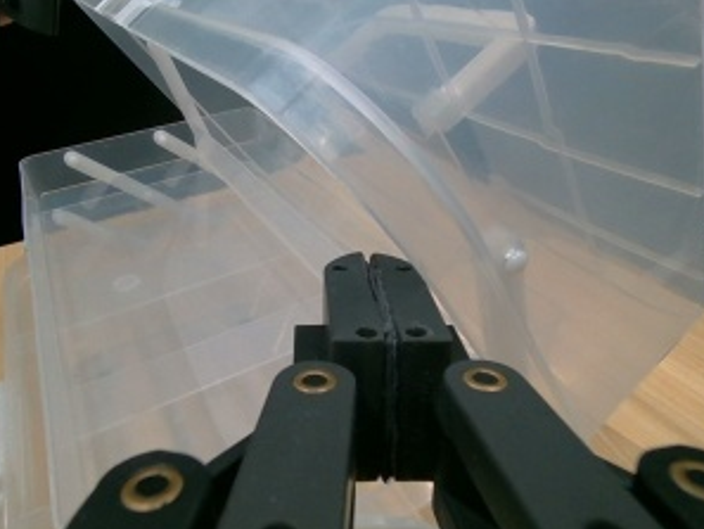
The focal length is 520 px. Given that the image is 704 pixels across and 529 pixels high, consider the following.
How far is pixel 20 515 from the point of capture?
0.198 m

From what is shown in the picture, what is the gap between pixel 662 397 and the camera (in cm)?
37.0

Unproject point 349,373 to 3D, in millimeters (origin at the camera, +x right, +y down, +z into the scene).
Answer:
(0, 15, 72)

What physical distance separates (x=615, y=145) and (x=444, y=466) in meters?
0.103

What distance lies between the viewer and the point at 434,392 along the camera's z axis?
8.0 centimetres

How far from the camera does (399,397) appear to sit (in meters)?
0.081

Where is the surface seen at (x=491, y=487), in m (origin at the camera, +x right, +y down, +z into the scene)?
(0.015, 0.024, 0.056)

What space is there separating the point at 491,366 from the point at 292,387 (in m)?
0.028

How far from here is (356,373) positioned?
0.261ft

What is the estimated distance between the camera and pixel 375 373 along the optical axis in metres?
0.080

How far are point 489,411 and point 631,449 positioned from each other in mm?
330

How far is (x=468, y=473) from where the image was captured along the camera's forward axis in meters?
0.068

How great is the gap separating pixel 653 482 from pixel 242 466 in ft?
0.140

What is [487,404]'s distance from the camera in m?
0.065

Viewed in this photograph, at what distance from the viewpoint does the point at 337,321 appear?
0.277 feet

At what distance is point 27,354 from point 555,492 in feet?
1.036

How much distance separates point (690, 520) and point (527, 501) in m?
0.016

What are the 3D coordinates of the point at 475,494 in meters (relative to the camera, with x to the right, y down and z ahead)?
(0.016, 0.029, 0.066)

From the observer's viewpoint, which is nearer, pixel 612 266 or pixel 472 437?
pixel 472 437

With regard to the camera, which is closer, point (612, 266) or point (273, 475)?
point (273, 475)

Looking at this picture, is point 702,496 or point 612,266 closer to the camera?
point 702,496
